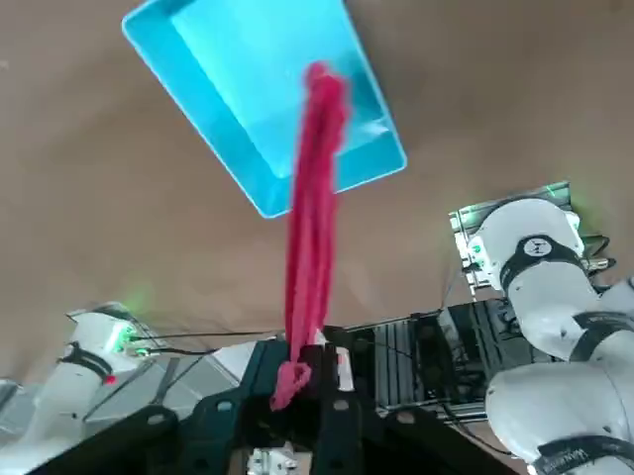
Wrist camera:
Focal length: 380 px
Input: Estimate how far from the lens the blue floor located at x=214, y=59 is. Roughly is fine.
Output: 556 millimeters
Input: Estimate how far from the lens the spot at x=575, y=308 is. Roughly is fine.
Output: 508 millimeters
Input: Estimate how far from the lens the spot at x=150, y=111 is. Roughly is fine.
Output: 621 millimeters
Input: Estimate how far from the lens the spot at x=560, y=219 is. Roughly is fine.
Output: 628 millimeters
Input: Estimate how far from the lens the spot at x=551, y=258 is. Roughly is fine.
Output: 562 millimeters
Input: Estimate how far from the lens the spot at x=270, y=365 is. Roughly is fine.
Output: 134 millimeters
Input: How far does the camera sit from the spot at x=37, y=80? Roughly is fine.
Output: 604 millimeters
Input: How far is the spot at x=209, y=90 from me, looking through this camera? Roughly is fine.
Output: 568 millimeters
